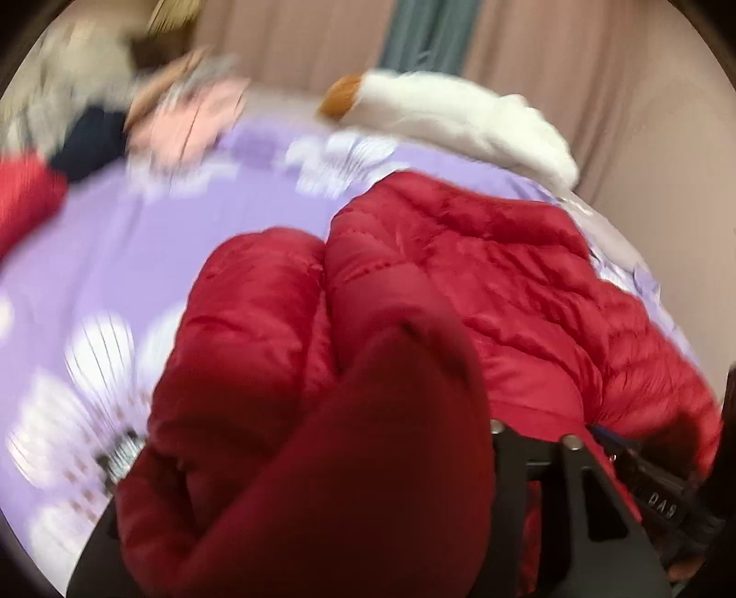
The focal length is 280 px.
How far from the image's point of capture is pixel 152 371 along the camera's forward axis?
13.1cm

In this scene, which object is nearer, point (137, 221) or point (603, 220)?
point (137, 221)

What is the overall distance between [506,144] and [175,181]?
23.52 inches

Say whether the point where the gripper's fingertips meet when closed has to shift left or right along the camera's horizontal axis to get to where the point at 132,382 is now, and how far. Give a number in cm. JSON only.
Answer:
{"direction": "left", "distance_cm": 14.2}

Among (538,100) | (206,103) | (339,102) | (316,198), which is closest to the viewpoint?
(316,198)

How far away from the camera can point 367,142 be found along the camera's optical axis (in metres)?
0.459

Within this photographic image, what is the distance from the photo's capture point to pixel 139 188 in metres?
0.296

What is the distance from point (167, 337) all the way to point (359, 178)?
398 mm

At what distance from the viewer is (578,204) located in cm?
58.6

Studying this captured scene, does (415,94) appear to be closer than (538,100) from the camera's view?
Yes

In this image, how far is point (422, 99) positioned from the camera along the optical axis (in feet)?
1.512

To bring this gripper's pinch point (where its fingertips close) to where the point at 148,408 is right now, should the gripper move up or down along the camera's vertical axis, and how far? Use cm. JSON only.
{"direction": "down", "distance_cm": 2.5}

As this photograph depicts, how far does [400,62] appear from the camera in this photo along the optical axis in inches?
34.73

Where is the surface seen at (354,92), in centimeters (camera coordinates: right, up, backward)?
(-3.0, 42.2, -45.8)

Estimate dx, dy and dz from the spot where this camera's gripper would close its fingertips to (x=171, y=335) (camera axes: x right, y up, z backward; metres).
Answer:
(-0.132, 0.012, -0.024)

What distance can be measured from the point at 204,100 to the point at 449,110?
498 millimetres

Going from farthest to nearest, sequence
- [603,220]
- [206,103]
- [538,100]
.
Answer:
[538,100]
[603,220]
[206,103]

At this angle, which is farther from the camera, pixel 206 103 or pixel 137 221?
pixel 206 103

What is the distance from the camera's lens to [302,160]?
0.450m

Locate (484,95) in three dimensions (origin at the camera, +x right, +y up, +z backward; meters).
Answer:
(0.252, 0.451, -0.460)

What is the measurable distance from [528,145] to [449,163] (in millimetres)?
192

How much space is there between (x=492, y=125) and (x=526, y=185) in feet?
0.463

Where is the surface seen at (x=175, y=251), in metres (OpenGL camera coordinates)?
(-0.183, 0.047, -0.218)

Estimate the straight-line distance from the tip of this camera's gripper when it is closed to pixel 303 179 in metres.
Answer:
0.350

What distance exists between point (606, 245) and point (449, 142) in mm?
420

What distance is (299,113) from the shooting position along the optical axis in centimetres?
63.0

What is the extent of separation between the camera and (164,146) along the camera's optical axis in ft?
1.178
